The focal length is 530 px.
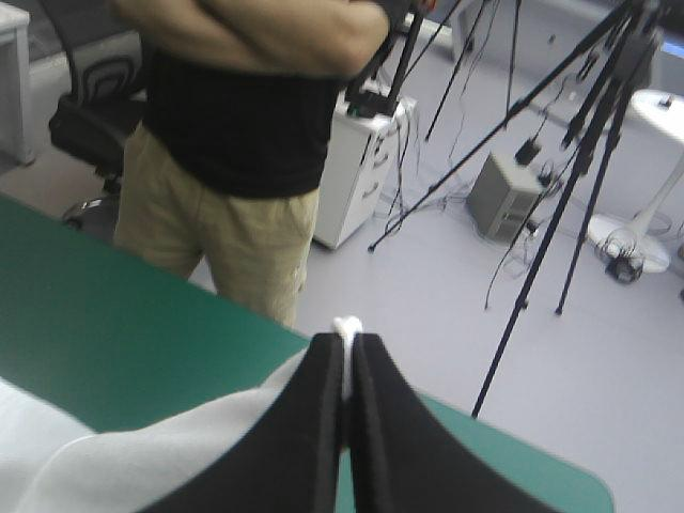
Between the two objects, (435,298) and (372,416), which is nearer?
(372,416)

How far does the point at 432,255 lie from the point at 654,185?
6.293ft

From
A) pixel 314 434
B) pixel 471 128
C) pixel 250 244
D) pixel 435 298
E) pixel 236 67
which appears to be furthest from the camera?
pixel 471 128

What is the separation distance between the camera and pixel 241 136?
0.86 metres

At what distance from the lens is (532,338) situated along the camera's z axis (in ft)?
6.78

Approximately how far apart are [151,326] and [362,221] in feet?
5.36

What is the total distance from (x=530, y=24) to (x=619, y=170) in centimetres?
118.3

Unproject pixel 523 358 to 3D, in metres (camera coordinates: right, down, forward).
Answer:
(0.674, 0.469, 1.967)

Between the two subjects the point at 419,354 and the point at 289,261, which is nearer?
the point at 289,261

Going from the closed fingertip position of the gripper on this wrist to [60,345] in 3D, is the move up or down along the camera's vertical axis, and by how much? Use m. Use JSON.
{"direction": "down", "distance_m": 0.113}

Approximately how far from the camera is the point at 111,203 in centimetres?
223.9

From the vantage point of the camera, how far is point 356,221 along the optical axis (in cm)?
221.5

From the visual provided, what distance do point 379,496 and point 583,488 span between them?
2.609 feet

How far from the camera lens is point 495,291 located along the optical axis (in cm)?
225.2

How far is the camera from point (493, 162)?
2.43 metres

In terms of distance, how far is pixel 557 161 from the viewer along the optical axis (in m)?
2.79

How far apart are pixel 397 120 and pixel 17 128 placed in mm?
1628

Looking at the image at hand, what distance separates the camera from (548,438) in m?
1.70

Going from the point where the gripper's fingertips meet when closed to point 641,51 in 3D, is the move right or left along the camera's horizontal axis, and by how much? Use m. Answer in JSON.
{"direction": "right", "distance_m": 0.747}

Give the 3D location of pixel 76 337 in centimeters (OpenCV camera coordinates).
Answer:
(-34.5, 13.7, 69.4)

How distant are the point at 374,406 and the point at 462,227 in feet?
8.44

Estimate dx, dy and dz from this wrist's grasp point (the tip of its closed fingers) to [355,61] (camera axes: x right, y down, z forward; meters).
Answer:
(0.018, -0.259, 0.581)

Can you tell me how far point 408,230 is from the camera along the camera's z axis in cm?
244.5

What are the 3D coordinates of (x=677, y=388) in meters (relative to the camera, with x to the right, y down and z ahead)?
(1.296, 0.604, 2.055)

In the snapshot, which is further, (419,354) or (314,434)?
(419,354)

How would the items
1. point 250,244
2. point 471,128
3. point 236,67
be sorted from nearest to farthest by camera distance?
point 236,67
point 250,244
point 471,128

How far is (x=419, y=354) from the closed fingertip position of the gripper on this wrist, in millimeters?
1793
